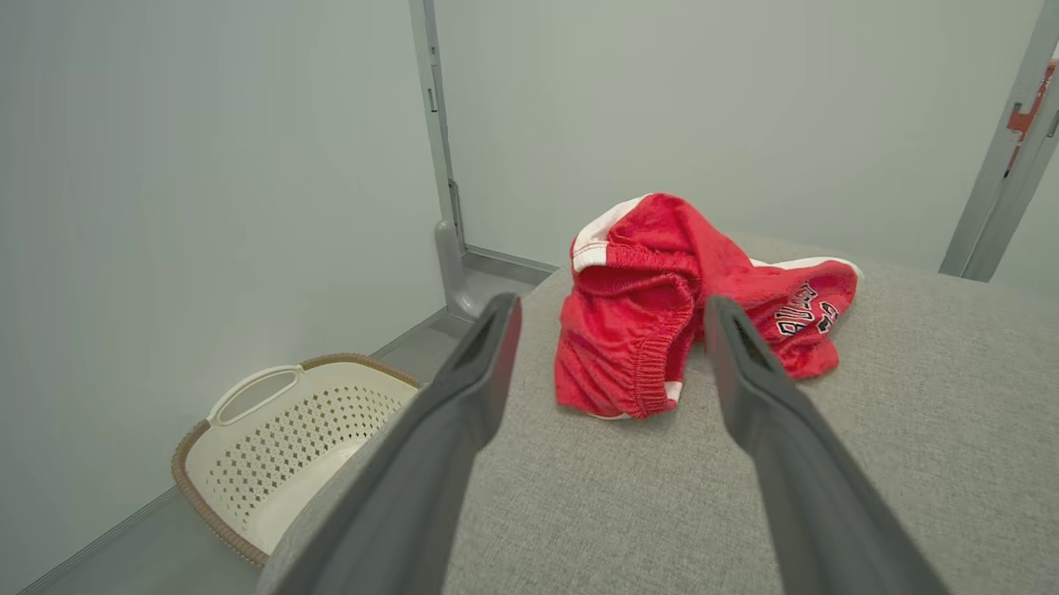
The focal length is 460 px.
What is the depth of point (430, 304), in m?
0.851
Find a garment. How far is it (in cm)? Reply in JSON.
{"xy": [655, 258], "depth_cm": 29.8}
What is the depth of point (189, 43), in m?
0.445
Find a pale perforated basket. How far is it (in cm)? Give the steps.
Location: (256, 458)
Edges: (206, 521), (354, 354)
Apparent size = sqrt((354 - 206)**2 + (521 - 354)**2) = 223 px
Actual size ~ 25.6 cm
Depth = focal length * actual size / apparent size = 460 * 25.6 / 223 = 52.8 cm
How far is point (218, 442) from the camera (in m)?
0.541
